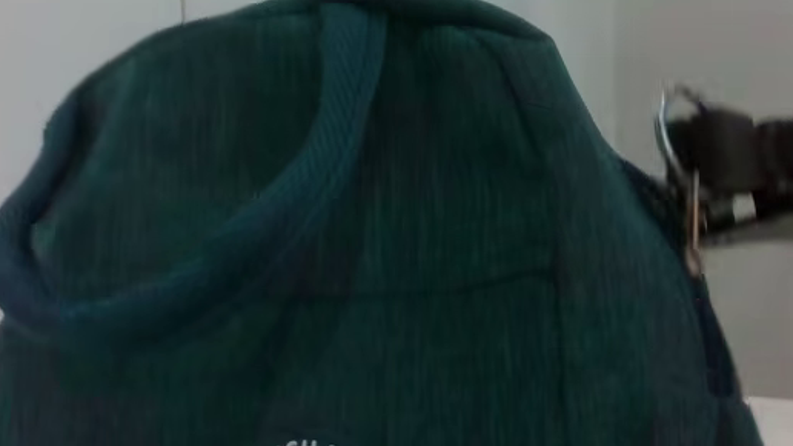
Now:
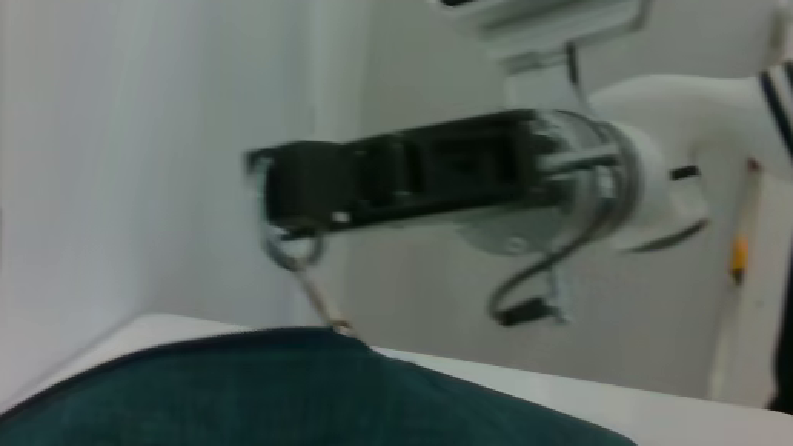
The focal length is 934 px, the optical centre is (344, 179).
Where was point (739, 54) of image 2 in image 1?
out of view
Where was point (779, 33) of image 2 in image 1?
out of view
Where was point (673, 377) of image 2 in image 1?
out of view
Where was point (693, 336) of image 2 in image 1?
out of view
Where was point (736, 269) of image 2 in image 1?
out of view
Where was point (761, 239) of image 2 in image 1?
out of view
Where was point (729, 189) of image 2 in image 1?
out of view
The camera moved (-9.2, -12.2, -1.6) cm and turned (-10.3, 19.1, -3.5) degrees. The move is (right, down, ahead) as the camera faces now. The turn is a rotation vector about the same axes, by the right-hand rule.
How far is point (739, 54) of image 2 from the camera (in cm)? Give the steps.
In image 1: out of view, so can't triangulate
Depth by eye ≈ 136.9 cm
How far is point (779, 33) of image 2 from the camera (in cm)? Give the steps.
In image 1: out of view, so can't triangulate
Depth by eye ≈ 136.3 cm
